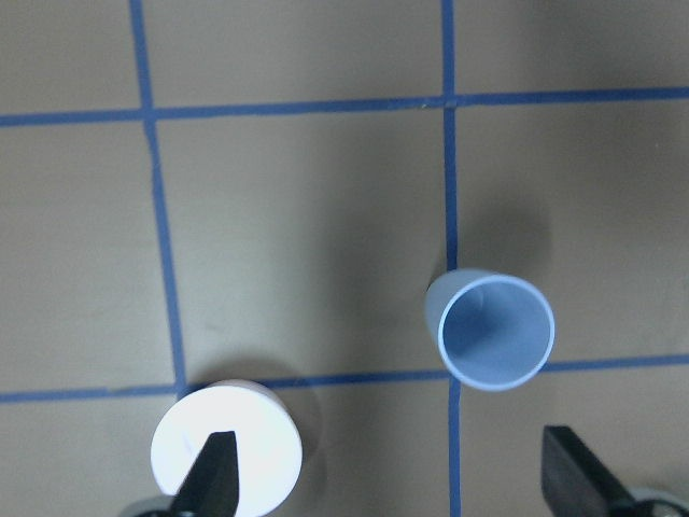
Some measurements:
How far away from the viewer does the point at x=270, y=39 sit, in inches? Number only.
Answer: 16.3
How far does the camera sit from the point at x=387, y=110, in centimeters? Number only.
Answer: 42.4
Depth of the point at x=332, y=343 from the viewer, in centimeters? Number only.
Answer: 45.9
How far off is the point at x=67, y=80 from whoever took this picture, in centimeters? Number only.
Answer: 41.7
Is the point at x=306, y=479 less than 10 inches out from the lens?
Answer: No
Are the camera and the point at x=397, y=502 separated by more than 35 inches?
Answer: No
